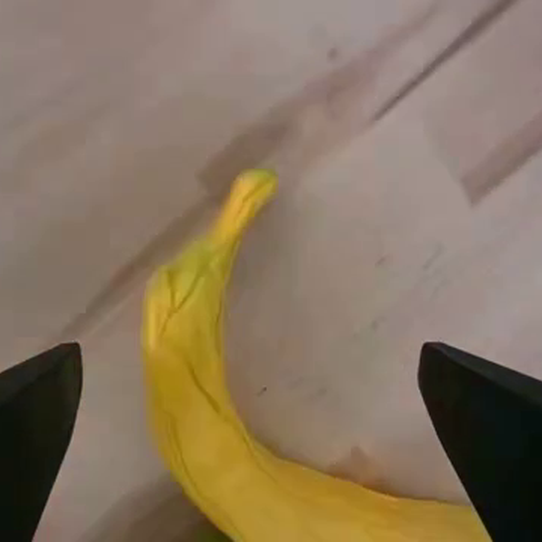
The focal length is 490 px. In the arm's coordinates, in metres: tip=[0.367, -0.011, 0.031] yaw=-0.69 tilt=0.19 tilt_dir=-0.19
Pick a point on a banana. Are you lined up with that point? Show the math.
Banana: at (214, 407)
Where the gripper would land: (219, 301)
Gap right in the image ≈ -0.008 m
Gap up in the image ≈ -0.019 m
Image right, in the arm's axes = (cos(yaw), sin(yaw)) = (cos(-0.69), sin(-0.69)) = (0.771, -0.637)
Image up, in the arm's axes = (-sin(yaw), cos(yaw)) = (0.637, 0.771)
Move = gap right · image right + gap up · image up = -0.008 · (0.771, -0.637) + (-0.019) · (0.637, 0.771) = (-0.018, -0.010) m
New position = tip + move = (0.367, -0.011) + (-0.018, -0.010) = (0.349, -0.021) m
Length of the move = √((-0.018)² + (-0.010)²) = 0.021 m
Lined up (within 0.02 m)? 0.021 ≥ 0.02, so no
